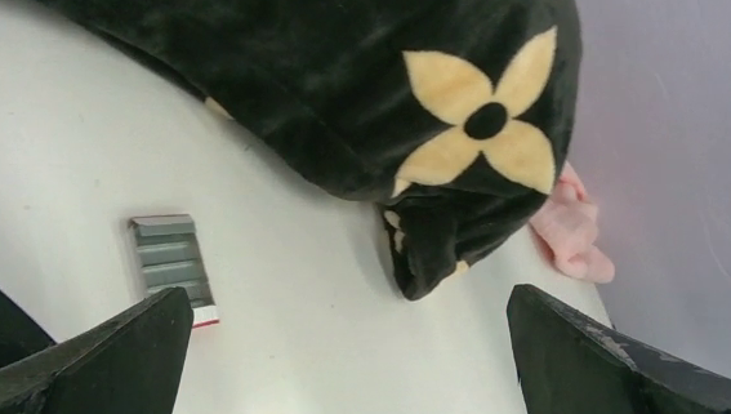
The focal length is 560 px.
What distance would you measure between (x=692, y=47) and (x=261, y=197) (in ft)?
2.101

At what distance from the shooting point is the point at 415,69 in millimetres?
377

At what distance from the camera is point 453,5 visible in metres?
0.366

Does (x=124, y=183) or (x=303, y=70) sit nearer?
(x=124, y=183)

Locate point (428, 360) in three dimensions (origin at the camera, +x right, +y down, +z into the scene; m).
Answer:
(0.053, 0.131, 0.471)

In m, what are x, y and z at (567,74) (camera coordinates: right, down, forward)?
(0.158, -0.104, 0.442)

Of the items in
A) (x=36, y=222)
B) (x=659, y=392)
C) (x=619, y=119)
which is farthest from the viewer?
(x=619, y=119)

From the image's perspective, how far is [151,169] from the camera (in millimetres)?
359

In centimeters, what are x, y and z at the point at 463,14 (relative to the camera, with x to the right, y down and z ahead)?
(6.4, -12.6, 37.2)

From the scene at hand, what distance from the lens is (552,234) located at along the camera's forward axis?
67.3 cm

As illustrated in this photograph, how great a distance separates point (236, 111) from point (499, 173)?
19.9 cm

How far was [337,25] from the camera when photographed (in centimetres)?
35.6

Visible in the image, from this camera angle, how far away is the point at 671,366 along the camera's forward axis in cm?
9.1

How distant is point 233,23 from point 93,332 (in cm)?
28.1

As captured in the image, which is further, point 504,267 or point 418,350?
point 504,267

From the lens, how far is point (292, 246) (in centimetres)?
41.7

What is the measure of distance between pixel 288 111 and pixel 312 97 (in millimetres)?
20

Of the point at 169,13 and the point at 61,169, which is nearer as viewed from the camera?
the point at 61,169

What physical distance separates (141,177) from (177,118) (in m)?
0.058

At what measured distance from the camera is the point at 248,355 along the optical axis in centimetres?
35.4

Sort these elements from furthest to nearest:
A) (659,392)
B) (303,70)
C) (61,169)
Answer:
(303,70) > (61,169) > (659,392)

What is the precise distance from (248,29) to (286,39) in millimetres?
25

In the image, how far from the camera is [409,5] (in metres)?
0.358
